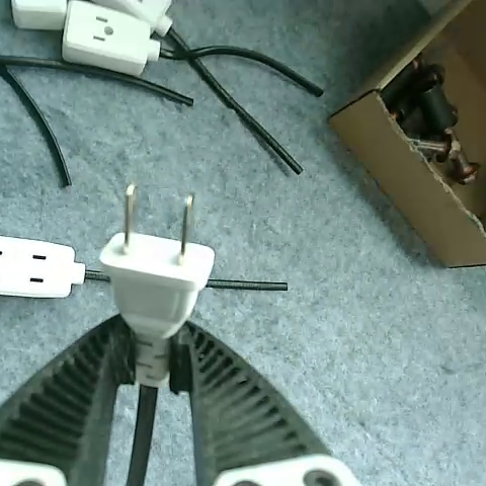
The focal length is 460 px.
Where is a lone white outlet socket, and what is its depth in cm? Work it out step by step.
Position in the image: (28, 266)
Edges: (26, 297), (32, 240)
Span in pixels = √((32 − 26)² + (297 − 240)²) = 57 px
Physical span ≈ 3.0 cm
Distance from the camera = focal length × physical span / span in pixels = 460 × 3.0 / 57 = 24.2 cm
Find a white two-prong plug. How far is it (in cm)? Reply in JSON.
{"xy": [154, 266], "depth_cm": 9.7}
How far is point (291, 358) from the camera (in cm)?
29.6
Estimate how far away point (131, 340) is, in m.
0.113
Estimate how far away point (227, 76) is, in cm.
31.0
